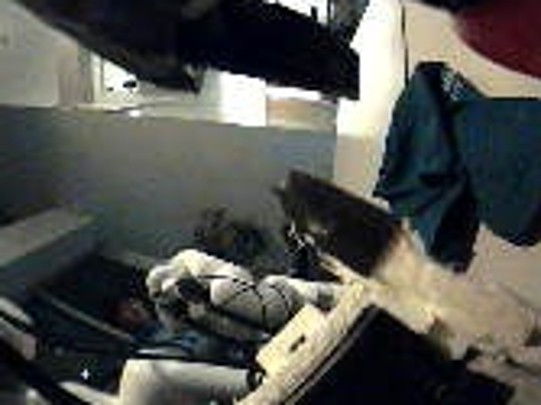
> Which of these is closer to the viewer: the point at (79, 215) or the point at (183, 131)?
The point at (183, 131)
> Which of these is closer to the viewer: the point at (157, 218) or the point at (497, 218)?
The point at (497, 218)
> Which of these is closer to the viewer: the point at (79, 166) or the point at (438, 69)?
The point at (438, 69)
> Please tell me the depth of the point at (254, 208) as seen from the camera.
~8.5 feet
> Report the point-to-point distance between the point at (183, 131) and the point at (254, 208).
~3.5 feet
